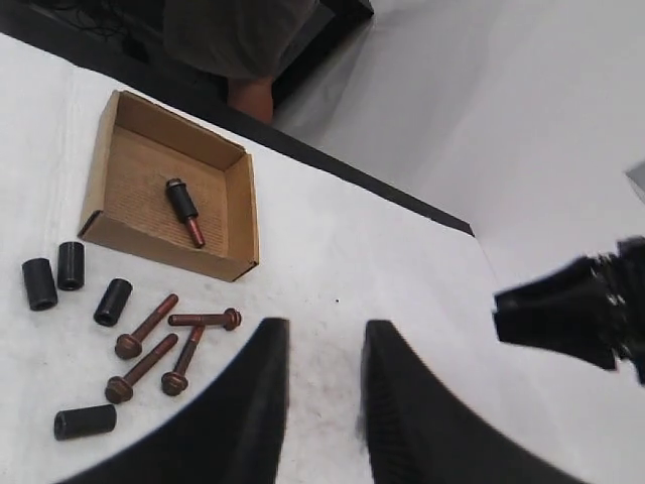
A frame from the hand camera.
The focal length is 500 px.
Which has the larger distance to the camera, the point at (210,372) or the point at (345,48)?

The point at (345,48).

Give me the depth of the point at (609,314). A rough figure will do.

About 30cm.

From the camera's point of view, which is nearer: the point at (90,209) or the point at (228,293)?

The point at (90,209).

How far is it from the point at (210,372) over to the point at (90,209)? A rough figure will do.

About 16cm.

